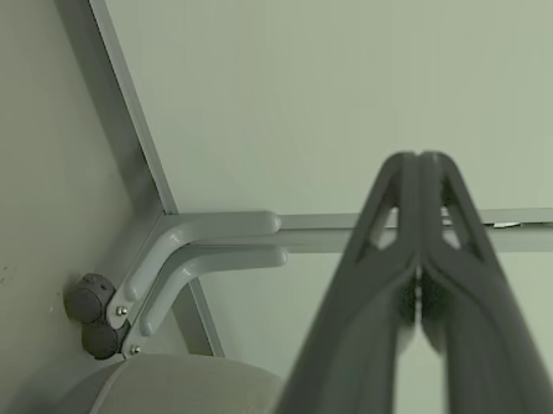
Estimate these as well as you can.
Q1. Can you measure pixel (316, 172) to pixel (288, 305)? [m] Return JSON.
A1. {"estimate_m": 0.287}

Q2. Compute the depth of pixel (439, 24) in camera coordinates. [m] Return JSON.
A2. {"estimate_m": 0.704}

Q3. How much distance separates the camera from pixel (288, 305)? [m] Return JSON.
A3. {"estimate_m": 1.073}

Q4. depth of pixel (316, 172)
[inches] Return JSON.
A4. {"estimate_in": 35.0}

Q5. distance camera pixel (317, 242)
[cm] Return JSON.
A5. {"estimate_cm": 97.3}

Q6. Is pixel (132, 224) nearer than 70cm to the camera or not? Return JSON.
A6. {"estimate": false}

